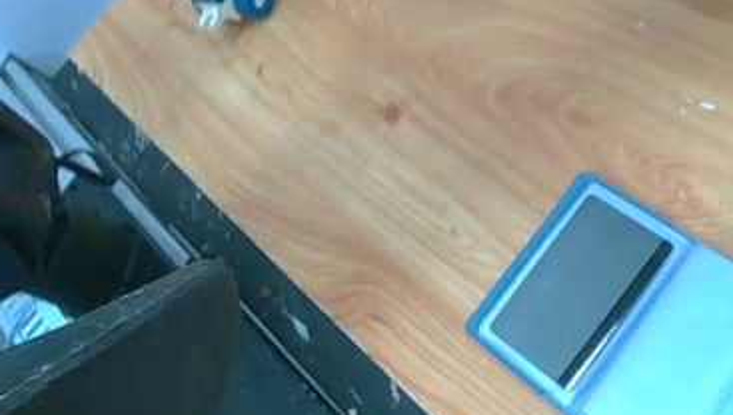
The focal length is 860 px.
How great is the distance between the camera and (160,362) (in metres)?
0.13

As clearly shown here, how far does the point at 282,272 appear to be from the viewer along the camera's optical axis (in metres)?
0.54

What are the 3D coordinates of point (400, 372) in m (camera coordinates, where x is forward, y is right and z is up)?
(0.456, 0.020, -0.086)

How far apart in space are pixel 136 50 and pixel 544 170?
396 millimetres

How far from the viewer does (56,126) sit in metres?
0.73

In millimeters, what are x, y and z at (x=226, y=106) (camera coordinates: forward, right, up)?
(629, -94, 72)

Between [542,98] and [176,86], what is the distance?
1.010ft

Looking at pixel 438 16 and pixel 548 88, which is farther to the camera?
pixel 438 16

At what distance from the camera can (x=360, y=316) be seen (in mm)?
487

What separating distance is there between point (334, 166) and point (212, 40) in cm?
18.7

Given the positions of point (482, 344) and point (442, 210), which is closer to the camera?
point (482, 344)

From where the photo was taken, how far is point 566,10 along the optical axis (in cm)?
49.6

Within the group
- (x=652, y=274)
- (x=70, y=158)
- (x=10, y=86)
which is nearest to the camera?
(x=652, y=274)

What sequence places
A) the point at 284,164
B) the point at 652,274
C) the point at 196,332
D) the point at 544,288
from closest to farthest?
the point at 196,332 < the point at 652,274 < the point at 544,288 < the point at 284,164

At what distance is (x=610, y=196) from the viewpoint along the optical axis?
417mm

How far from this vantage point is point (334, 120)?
563 mm

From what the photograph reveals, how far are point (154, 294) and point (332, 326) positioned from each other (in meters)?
0.37

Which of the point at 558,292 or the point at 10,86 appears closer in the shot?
the point at 558,292

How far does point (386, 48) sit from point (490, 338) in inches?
8.90

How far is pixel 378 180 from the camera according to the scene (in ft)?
1.71

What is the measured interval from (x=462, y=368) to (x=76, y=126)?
428 millimetres

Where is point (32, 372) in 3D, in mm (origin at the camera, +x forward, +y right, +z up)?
(103, -36, -18)

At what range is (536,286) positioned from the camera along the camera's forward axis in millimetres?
418
